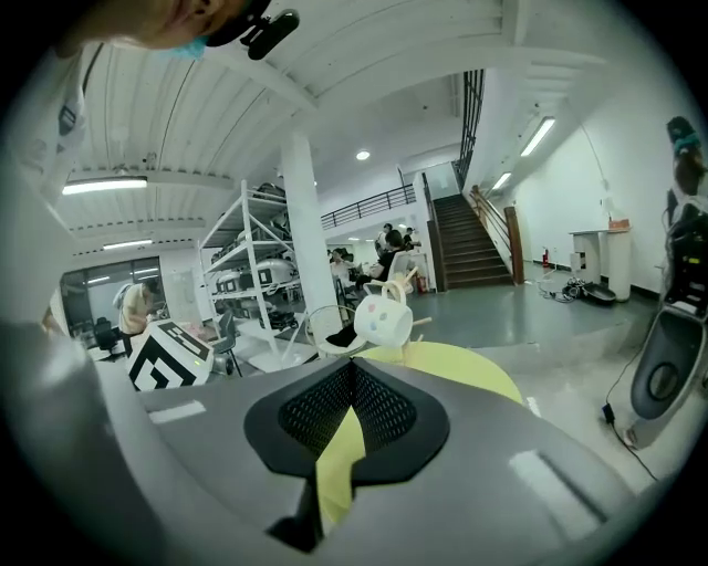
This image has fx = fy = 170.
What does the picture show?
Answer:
A fisheye view from a gripper shows a white mug with colored spots in front of its black jaws, in a large white room with shelving, people and a staircase.
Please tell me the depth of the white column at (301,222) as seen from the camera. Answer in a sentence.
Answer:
Seen from the camera, the white column at (301,222) lies at a depth of 5.1 feet.
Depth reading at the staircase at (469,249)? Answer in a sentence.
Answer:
From the lens, the staircase at (469,249) is about 10.6 feet away.
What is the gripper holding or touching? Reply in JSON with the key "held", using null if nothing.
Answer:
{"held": null}
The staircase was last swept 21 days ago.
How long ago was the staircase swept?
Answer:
21 days ago
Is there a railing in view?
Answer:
Yes, there are railings by the stairs and along the upper level.
